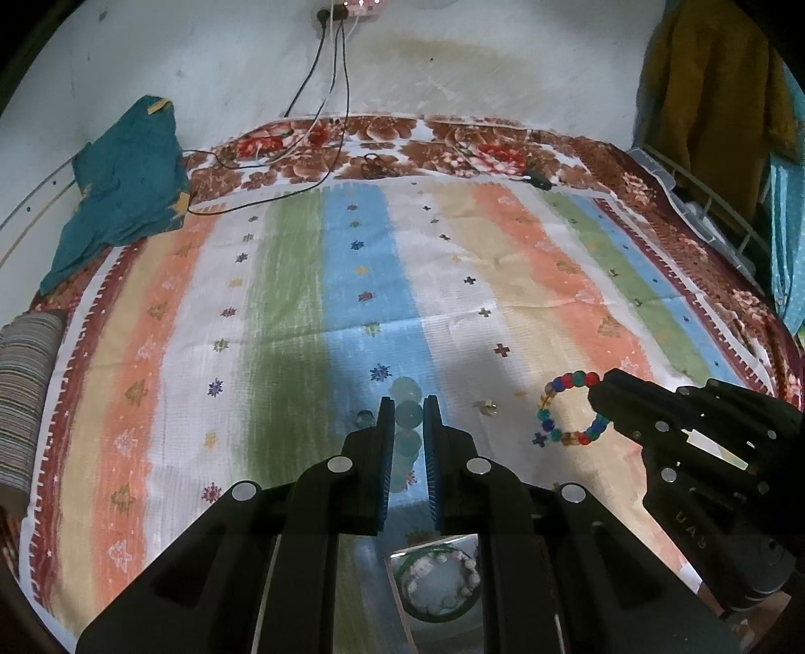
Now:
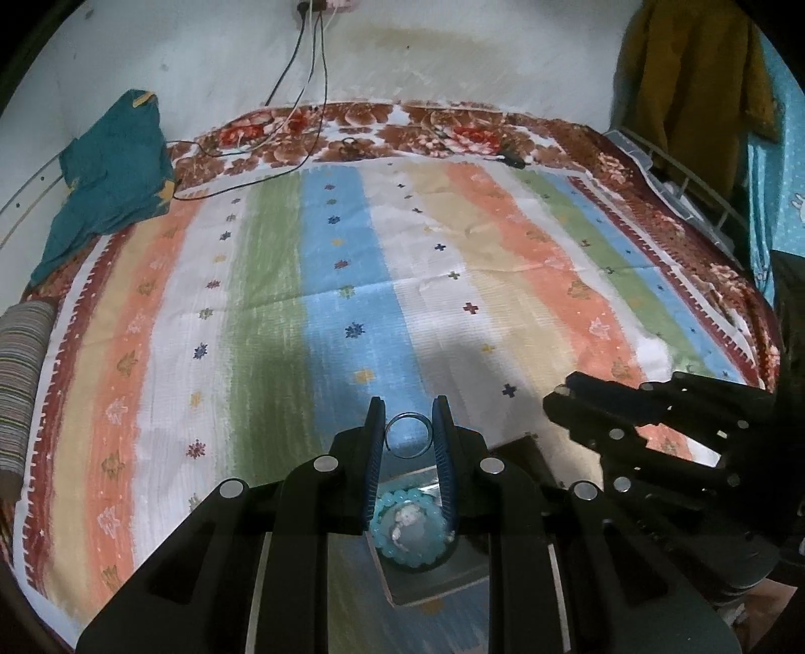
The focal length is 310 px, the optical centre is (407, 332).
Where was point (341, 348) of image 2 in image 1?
[366, 392]
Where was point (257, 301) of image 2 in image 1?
[276, 334]
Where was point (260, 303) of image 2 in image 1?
[279, 337]
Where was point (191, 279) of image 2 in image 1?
[205, 305]
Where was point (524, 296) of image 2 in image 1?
[556, 335]
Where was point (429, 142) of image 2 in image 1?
[454, 160]
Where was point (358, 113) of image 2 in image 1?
[381, 127]
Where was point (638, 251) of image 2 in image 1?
[664, 279]
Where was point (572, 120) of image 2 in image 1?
[596, 138]
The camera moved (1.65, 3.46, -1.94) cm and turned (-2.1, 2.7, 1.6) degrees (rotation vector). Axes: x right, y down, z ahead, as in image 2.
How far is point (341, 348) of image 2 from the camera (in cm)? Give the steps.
Match in image 1: (366, 392)
Lens distortion: small
Without the rotation = (366, 392) rotated by (2.1, -2.7, -1.6) degrees = (353, 382)
Shift in y = 382 - 348 = 34 px
Pixels from centre = 382 - 332 = 50 px
Depth = (focal length * move down - pixels from centre * move ahead) / shift = (310 * 3.46 - 50 * (-1.94)) / 34 = (1072.6 - (-97)) / 34 = 1169.6 / 34 = 34.4 cm
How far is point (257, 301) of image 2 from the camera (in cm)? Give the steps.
Match in image 1: (276, 334)
Lens distortion: too large to triangulate
Depth ~ 36.2 cm
